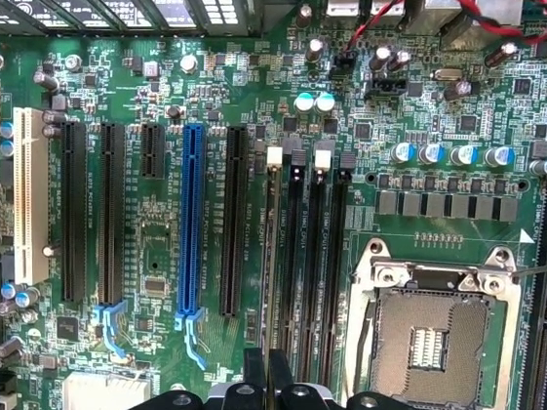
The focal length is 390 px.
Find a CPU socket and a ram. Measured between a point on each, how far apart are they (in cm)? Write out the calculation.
CPU socket: pixel (429, 342), depth ≈ 18.4 cm
Ram: pixel (270, 261), depth ≈ 18.7 cm
Difference in the image plane ≈ 8.6 cm
Depth difference = 18.7 - 18.4 = 0.3 cm
Straight-line distance = √(difference in the image plane² + depth difference²) = √(8.6² + 0.3²) = 8.6 cm
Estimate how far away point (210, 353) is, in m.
0.20
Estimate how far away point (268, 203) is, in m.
0.19
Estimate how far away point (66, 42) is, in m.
0.19
